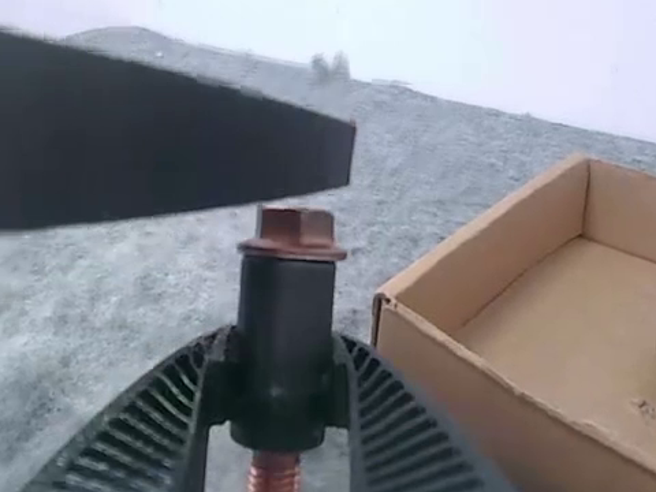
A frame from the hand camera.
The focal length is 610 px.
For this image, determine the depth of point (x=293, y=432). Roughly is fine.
roughly 11 cm

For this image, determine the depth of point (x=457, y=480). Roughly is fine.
roughly 8 cm

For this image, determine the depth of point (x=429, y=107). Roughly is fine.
roughly 47 cm

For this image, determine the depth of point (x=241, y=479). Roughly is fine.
roughly 18 cm

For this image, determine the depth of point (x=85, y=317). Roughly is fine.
roughly 24 cm

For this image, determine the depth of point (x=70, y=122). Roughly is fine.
roughly 7 cm

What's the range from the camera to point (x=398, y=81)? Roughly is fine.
roughly 51 cm

